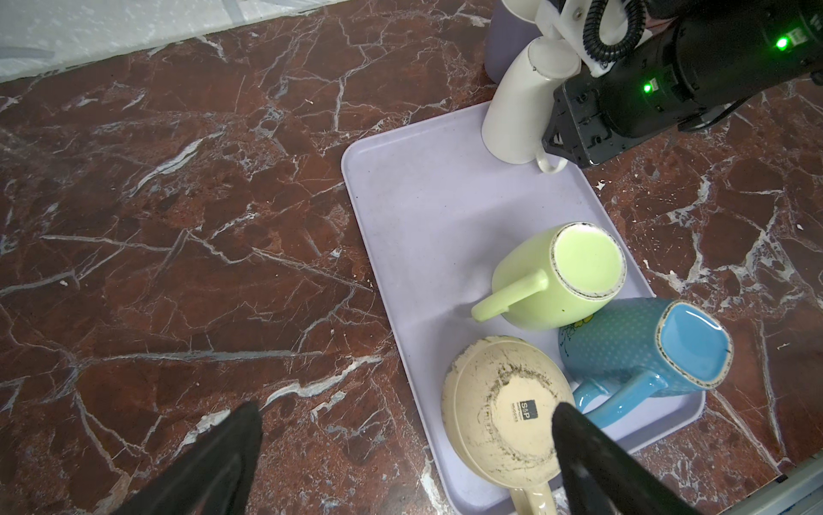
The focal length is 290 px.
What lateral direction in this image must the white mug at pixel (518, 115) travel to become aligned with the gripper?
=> left
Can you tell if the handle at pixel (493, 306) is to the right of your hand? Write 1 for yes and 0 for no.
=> 1
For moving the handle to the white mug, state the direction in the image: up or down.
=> up
